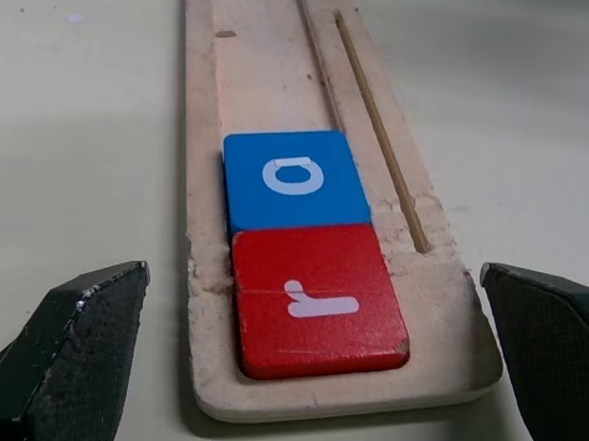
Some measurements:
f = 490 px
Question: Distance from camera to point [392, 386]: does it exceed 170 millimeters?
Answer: No.

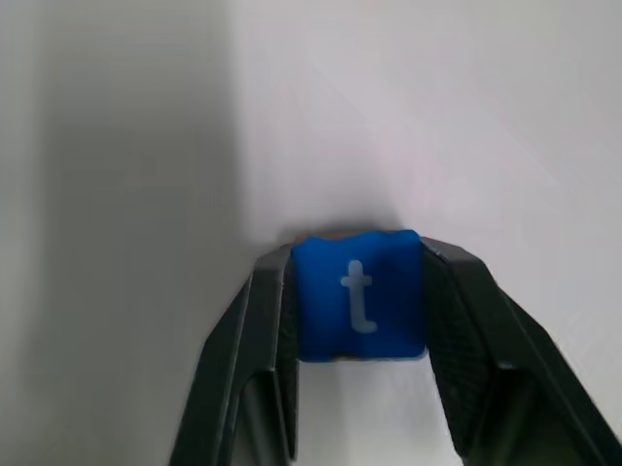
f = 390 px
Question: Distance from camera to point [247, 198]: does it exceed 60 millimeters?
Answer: Yes.

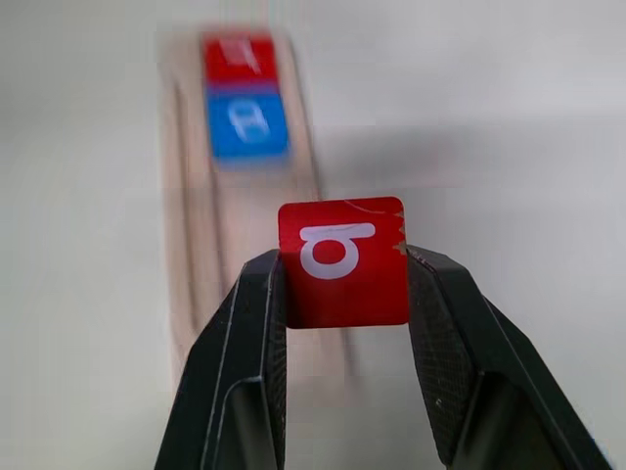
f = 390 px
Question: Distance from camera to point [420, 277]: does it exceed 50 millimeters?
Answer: Yes.

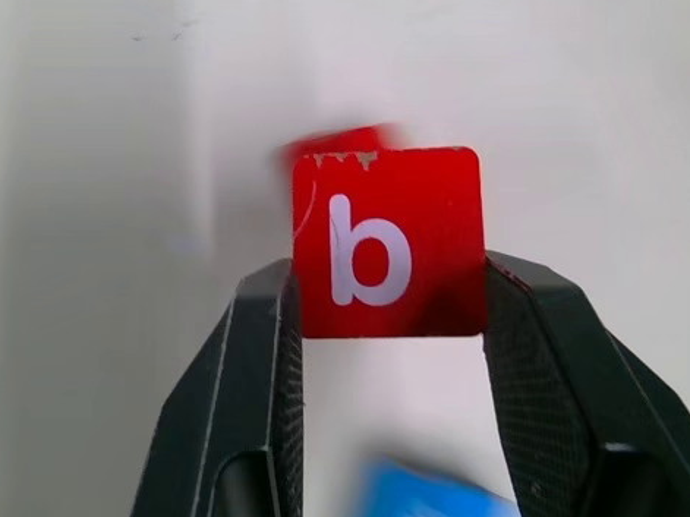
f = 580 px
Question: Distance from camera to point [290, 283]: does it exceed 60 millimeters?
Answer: Yes.

